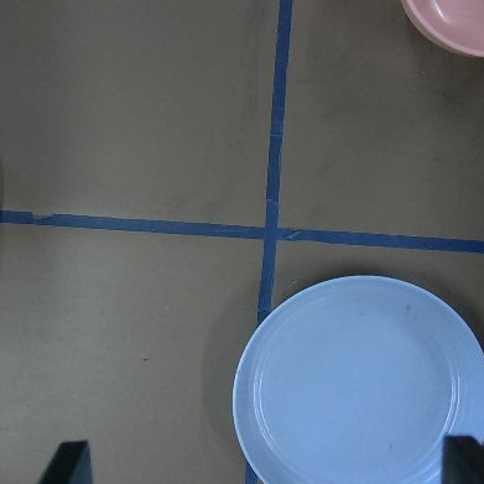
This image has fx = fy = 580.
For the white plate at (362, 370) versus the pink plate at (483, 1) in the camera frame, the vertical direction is down.
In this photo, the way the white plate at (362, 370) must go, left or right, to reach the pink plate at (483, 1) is right.
